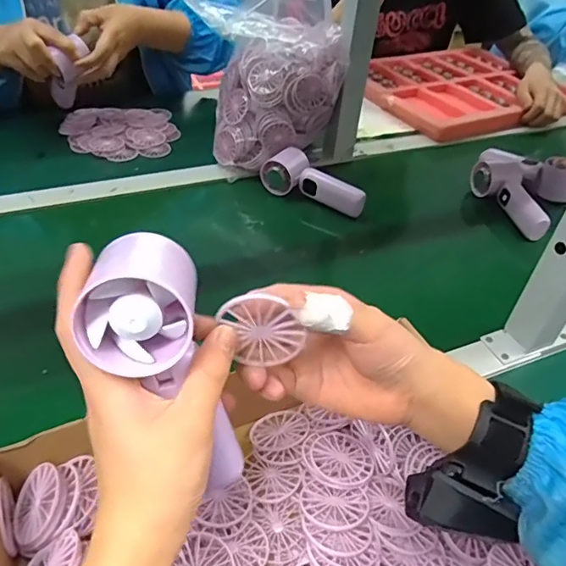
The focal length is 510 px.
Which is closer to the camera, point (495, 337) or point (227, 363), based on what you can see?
point (227, 363)

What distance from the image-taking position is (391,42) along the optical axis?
1.172 meters

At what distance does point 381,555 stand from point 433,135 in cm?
74.8

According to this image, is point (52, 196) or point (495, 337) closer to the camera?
point (495, 337)

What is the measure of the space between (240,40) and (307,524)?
2.184 feet

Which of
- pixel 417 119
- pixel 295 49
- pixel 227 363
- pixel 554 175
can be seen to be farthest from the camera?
pixel 417 119

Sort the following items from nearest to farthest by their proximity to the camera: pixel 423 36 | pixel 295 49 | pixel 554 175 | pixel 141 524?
pixel 141 524, pixel 295 49, pixel 554 175, pixel 423 36

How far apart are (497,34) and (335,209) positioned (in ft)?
2.564

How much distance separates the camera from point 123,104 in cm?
91.1

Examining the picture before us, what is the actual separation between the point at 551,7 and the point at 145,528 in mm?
1435

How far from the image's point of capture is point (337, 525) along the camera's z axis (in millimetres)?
359

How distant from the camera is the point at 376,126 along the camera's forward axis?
97.0 centimetres

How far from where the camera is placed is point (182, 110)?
42.79 inches

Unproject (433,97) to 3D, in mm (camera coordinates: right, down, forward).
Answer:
(298, -366, 1005)

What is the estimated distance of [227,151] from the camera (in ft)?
2.513

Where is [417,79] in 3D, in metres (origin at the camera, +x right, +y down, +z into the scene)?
(0.287, -0.436, 1.086)

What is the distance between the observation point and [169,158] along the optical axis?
83.6 centimetres

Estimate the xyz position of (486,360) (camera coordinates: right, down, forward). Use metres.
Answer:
(0.215, 0.082, 0.536)

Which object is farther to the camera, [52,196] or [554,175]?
[554,175]

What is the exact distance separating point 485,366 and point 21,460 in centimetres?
43.9

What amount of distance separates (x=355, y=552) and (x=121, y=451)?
19.6cm

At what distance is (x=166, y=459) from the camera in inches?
9.50

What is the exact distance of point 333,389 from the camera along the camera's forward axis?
1.051 ft
